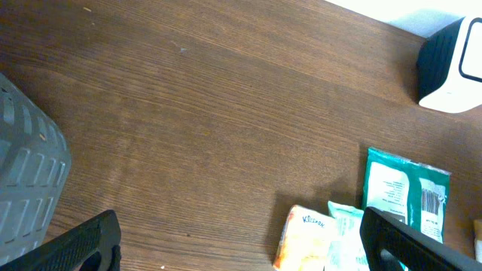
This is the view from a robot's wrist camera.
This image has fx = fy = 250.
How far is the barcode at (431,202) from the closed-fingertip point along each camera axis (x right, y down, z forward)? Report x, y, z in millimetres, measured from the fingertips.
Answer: (270, 60, 248)
